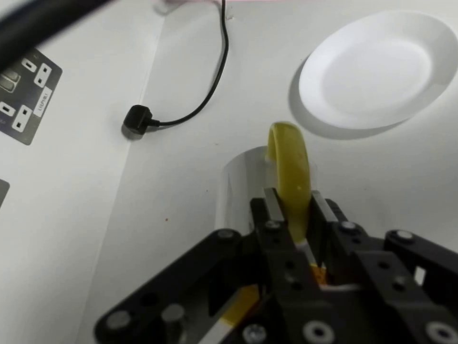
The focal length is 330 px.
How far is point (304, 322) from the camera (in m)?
0.074
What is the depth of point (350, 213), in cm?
36.4
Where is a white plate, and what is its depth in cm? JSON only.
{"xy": [379, 70], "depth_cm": 43.1}
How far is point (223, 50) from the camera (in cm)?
62.2
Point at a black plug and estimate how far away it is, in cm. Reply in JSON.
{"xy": [137, 121], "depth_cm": 58.3}
